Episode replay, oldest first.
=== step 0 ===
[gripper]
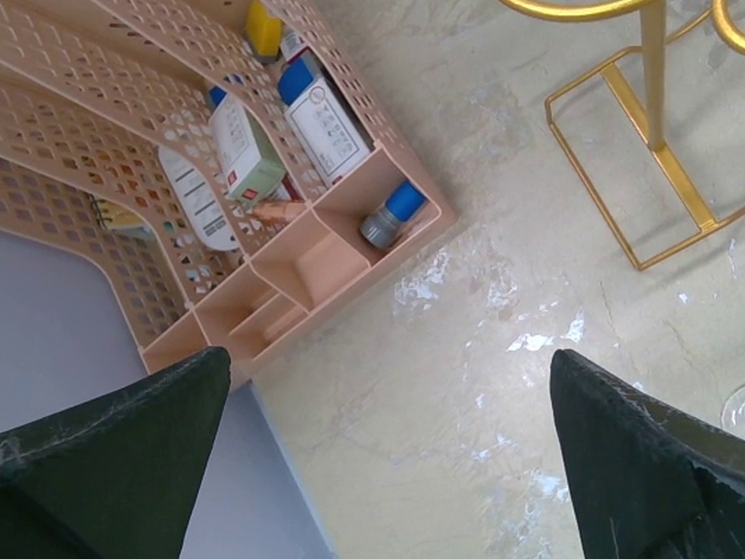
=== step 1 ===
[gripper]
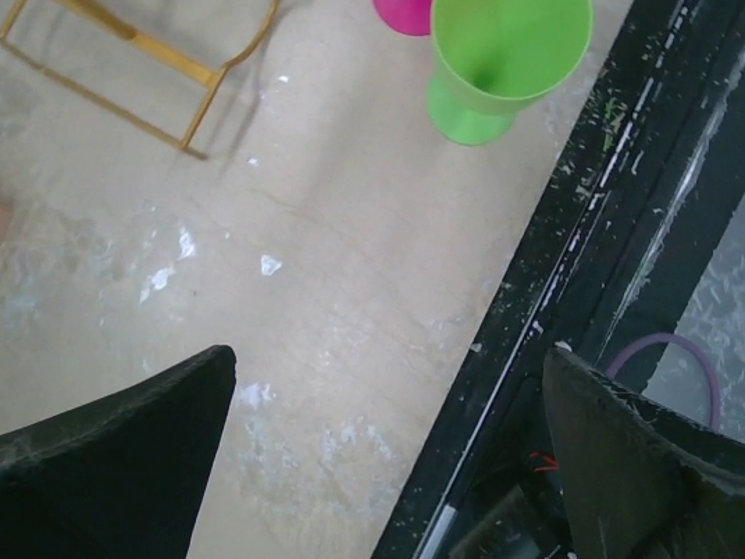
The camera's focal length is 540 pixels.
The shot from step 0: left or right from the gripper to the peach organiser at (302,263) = left
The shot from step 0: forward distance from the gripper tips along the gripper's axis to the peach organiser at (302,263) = 0.286 metres
